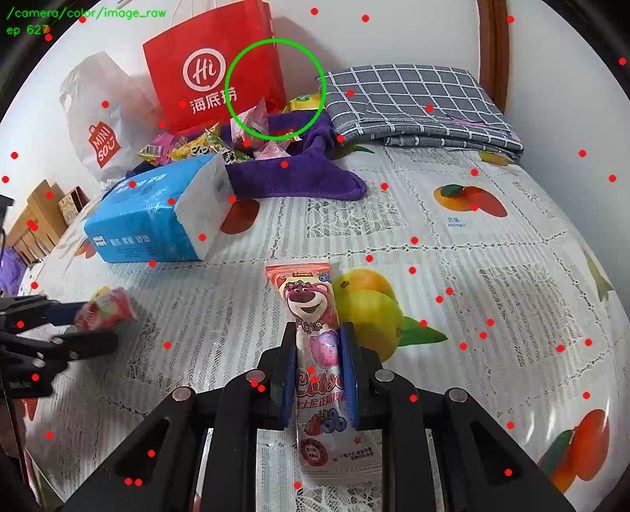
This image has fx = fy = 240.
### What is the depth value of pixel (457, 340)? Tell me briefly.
Pixel (457, 340) sits about 4.6 inches away.

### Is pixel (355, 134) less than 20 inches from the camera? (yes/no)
yes

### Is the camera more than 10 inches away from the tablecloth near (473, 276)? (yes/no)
no

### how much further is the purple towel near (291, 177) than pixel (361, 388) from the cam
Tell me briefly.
Around 5.4 inches, I think.

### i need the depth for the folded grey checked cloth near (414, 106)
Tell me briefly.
Close to 12.2 inches.

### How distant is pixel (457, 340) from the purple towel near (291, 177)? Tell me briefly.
Just about 7.3 inches.

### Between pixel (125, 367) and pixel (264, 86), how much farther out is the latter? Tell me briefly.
Pixel (264, 86) is farther by 7.7 inches.

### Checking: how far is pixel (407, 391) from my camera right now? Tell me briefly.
Roughly 2.7 inches from the viewpoint.

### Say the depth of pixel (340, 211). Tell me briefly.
Depth: 7.9 inches.

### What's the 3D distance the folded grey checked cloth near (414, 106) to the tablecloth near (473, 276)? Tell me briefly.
12.6 inches or so.

